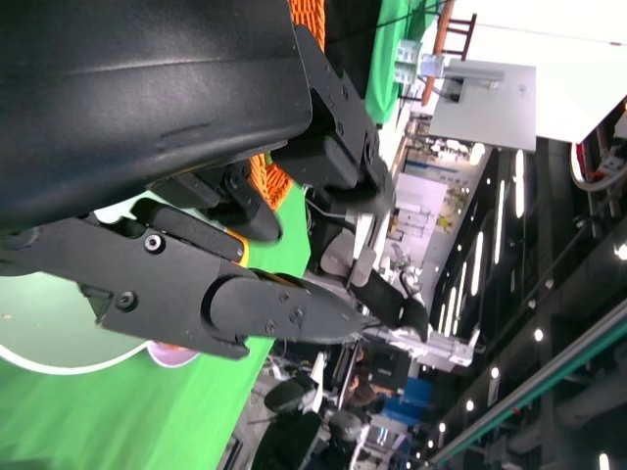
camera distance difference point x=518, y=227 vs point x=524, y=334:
0.82 m.
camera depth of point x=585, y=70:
1.81 m.
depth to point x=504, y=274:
6.11 m.
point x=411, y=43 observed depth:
0.94 m.
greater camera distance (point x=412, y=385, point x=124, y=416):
Point x=412, y=385.
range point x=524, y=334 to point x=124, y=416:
5.77 m.
